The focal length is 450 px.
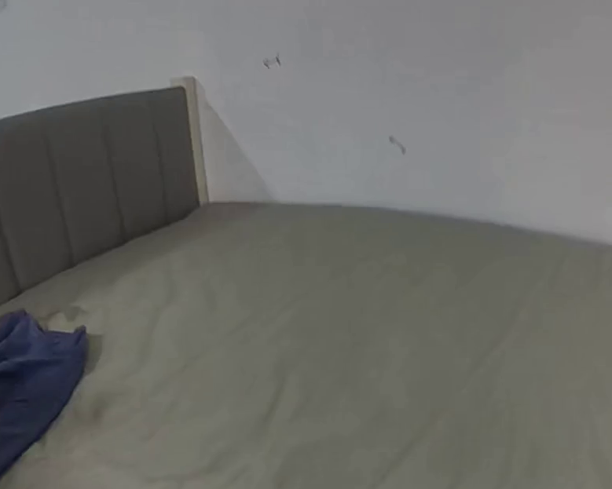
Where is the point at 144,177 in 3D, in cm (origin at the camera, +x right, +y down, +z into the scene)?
(-40.9, -18.4, 110.7)

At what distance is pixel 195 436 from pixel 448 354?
294 mm

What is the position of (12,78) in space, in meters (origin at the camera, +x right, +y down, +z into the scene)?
(-1.240, -0.790, 1.627)

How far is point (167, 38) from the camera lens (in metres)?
1.26

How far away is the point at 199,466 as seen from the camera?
1.123ft

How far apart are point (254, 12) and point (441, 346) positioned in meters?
1.02

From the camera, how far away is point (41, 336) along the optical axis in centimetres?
56.6

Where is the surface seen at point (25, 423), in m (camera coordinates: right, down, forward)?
(-0.312, 0.176, 0.400)

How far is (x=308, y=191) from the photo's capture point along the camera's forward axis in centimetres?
122.9

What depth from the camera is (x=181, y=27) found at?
122.8cm

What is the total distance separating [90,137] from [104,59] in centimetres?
62.8

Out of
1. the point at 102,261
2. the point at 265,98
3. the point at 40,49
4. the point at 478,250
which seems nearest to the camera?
the point at 478,250

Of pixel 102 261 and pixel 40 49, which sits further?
pixel 40 49

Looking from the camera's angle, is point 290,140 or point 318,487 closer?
point 318,487

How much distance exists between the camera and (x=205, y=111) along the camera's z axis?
4.229 ft

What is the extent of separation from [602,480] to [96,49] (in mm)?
1720

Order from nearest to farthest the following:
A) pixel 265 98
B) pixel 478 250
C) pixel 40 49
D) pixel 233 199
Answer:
pixel 478 250 → pixel 265 98 → pixel 233 199 → pixel 40 49

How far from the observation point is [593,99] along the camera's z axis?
2.737 ft

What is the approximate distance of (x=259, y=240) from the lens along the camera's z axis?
933 millimetres

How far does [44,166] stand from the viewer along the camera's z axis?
33.17 inches

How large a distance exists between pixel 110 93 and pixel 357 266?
1.16 metres

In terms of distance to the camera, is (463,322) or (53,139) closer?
(463,322)

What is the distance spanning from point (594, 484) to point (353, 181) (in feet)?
3.13
